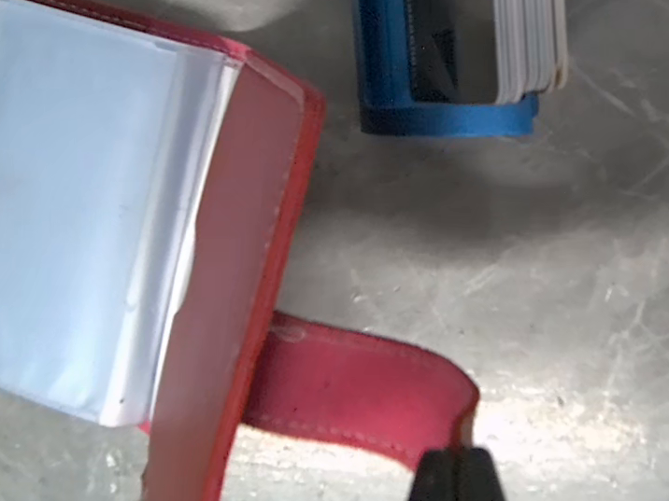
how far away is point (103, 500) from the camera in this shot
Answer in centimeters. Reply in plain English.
From the viewpoint of this photo, point (103, 500) is 21.3 centimeters away.
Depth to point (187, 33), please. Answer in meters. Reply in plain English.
Along the camera's viewing axis, point (187, 33) is 0.171 meters out.
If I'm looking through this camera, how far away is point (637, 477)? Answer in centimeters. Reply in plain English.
Measured from the camera, point (637, 477) is 16.5 centimeters away.
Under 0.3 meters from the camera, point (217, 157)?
Yes.
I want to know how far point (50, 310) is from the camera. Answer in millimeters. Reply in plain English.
Looking through the camera, point (50, 310) is about 202 millimeters away.
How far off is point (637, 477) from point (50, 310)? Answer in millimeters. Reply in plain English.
The distance from point (50, 310) to point (637, 477) is 167 millimeters.
